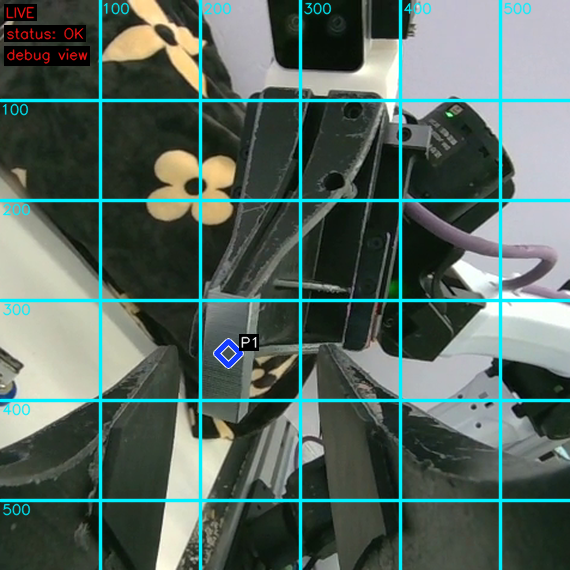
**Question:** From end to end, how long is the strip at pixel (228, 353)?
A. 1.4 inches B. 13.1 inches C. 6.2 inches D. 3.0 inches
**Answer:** A.

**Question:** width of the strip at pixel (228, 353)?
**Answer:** 0.6 inches

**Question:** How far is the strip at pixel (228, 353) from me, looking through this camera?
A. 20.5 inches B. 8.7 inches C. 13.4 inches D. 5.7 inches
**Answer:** D.

